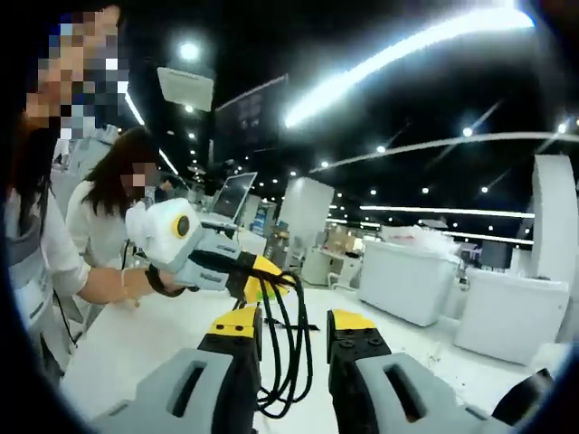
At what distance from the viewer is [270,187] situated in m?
5.700

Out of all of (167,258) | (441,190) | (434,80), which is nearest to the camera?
(167,258)

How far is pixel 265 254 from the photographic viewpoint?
53.7cm

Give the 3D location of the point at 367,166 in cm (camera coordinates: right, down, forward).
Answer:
(159.9, -119.7, 419.4)

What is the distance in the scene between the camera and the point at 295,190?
5445 millimetres

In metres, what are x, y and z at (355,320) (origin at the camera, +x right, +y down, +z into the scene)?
(0.029, 0.053, 0.086)

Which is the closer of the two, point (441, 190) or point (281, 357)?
point (281, 357)

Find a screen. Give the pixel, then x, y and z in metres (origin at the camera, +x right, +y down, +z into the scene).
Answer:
[231, 195], at (-0.335, -0.107, 0.888)

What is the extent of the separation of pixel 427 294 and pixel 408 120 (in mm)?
2776

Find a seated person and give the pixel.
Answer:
(110, 217)

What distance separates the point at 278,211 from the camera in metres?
5.692

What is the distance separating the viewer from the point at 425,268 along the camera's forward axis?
54.6 cm

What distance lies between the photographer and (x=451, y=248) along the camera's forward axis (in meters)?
0.598

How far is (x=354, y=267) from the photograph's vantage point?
2998 millimetres

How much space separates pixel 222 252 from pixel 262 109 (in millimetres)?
760

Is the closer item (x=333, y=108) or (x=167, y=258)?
(x=167, y=258)

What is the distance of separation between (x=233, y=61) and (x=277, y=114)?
2138mm

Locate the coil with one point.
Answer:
[288,354]

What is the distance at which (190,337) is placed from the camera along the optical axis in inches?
9.24

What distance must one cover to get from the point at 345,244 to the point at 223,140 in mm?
3937

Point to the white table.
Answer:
(136,336)
